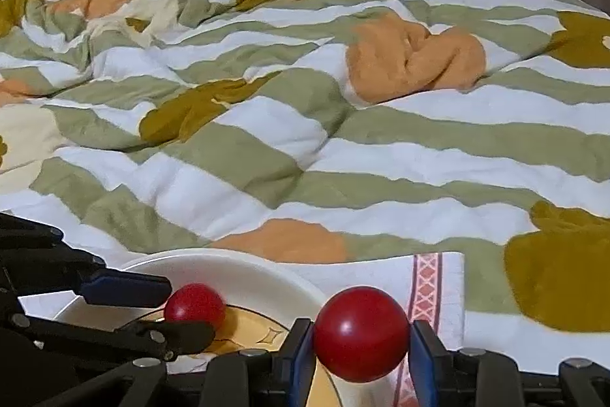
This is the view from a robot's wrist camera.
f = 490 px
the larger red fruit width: 28 millimeters.
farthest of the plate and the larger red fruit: The plate.
